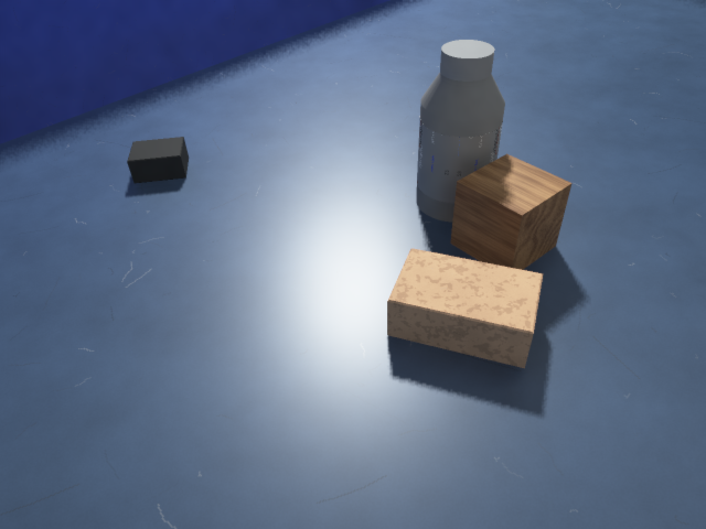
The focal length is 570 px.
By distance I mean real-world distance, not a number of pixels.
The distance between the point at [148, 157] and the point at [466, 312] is 26.7 cm.
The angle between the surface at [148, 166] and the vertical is 0 degrees.
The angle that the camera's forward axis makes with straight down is 49 degrees.
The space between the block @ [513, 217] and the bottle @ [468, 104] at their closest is 0.6 cm.
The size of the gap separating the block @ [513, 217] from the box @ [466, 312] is 2.0 cm.
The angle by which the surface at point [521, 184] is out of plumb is 90 degrees.
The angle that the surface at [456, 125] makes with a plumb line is 2 degrees.
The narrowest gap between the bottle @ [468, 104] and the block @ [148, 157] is 17.2 cm.
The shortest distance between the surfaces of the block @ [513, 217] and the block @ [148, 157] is 20.5 cm.
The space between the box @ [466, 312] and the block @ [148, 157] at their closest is 19.9 cm.
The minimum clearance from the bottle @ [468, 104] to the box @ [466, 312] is 6.4 cm.
